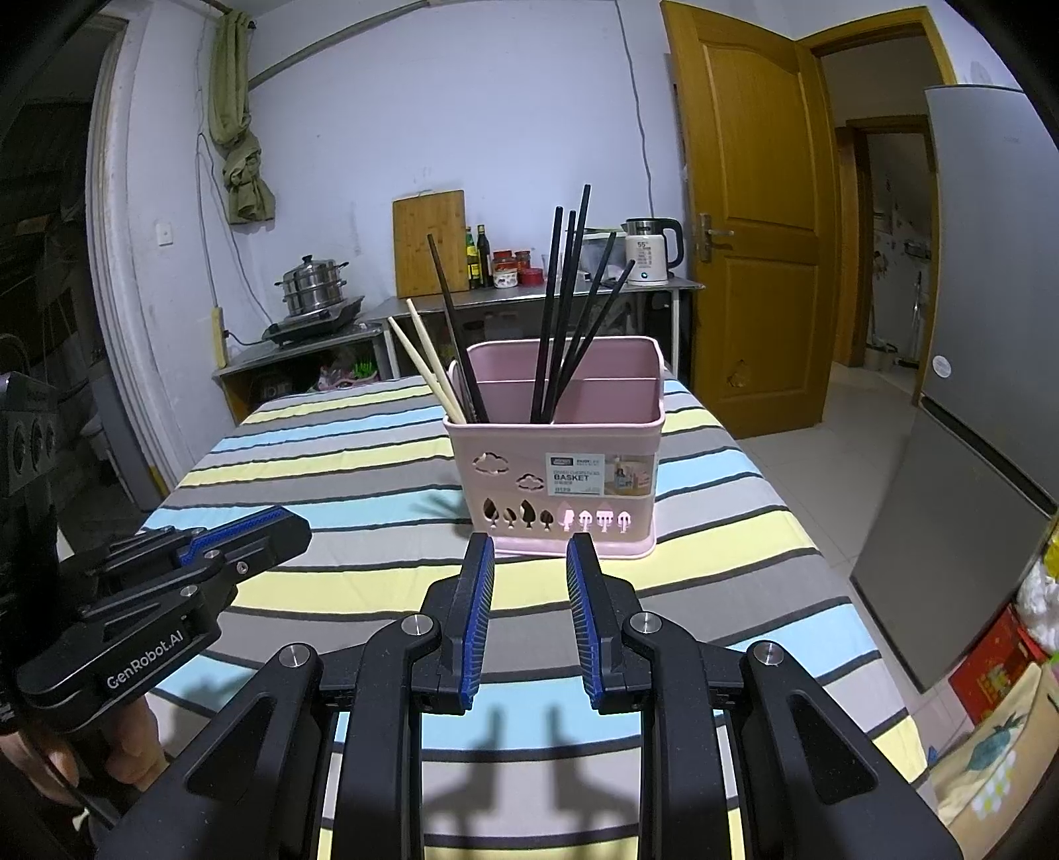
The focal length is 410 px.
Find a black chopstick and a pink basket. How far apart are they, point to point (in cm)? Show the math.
Black chopstick: pixel (461, 353), depth ≈ 29.0 cm
Pink basket: pixel (538, 485), depth ≈ 27.6 cm
Gap across the image ≈ 10.9 cm
Depth gap = 29.0 - 27.6 = 1.4 cm
Total distance = √(gap across the image² + depth gap²) = √(10.9² + 1.4²) = 11.0 cm
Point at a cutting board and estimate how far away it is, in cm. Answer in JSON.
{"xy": [428, 213], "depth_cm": 144.7}
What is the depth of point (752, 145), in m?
1.074
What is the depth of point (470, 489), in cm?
29.4
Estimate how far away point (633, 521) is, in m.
0.278
